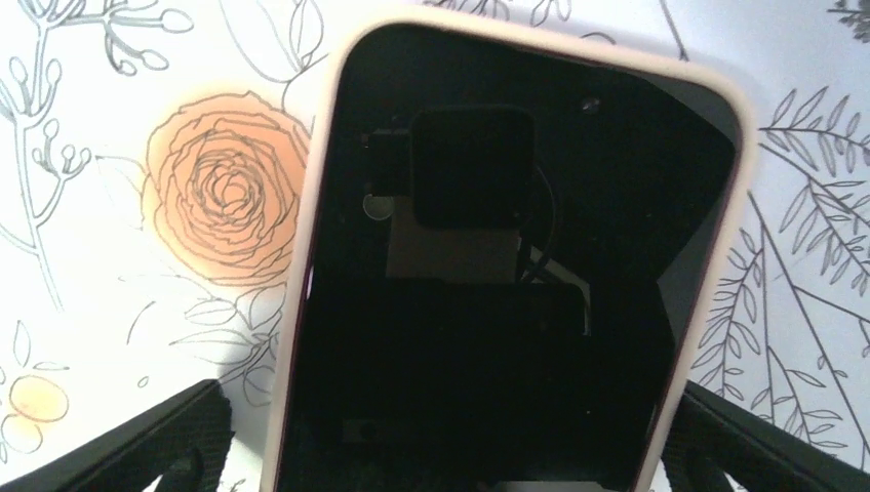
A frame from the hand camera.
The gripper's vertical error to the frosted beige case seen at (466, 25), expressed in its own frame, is three inches up.
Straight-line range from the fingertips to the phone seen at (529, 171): two inches.
